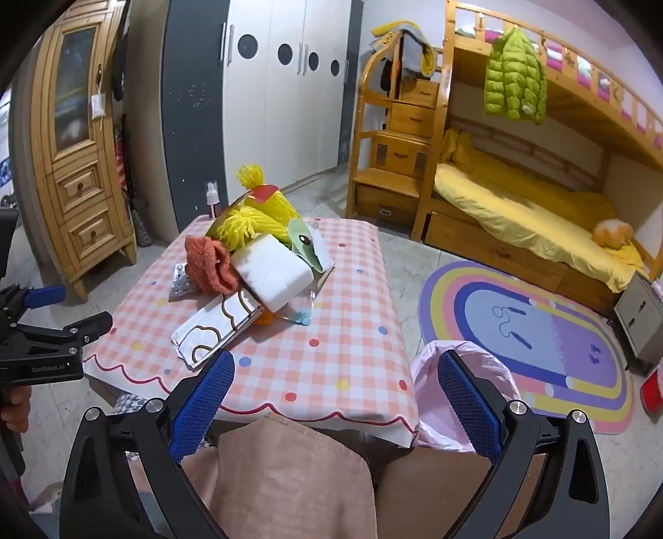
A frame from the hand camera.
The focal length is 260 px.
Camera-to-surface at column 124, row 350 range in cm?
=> The surface at column 124, row 350 sits about 25.9 cm away.
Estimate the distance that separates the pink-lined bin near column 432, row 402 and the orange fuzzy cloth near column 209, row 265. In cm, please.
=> About 57.1 cm apart.
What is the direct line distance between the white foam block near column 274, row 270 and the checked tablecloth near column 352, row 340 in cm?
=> About 13.3 cm.
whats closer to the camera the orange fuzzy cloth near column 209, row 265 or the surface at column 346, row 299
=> The orange fuzzy cloth near column 209, row 265 sits closer.
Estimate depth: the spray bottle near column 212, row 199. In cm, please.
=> Roughly 55.3 cm.
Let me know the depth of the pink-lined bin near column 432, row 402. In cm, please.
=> 55.0 cm from the camera.
